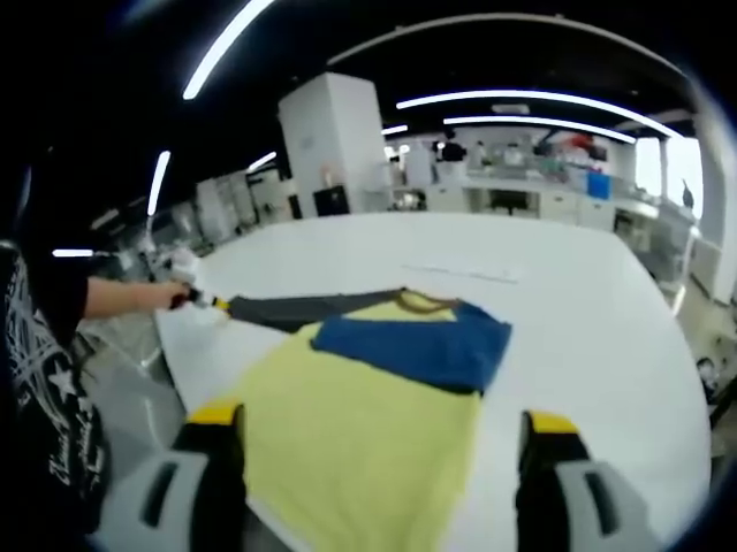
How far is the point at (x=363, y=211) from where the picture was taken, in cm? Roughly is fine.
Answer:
Approximately 295 cm.
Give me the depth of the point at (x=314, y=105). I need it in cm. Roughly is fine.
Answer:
Close to 222 cm.
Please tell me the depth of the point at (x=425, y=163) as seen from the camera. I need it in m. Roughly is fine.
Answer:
About 2.22 m.
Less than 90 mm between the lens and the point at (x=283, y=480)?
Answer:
No
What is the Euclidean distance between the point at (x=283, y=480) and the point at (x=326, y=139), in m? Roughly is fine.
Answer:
roughly 3.16 m
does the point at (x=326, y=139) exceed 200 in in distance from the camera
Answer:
No
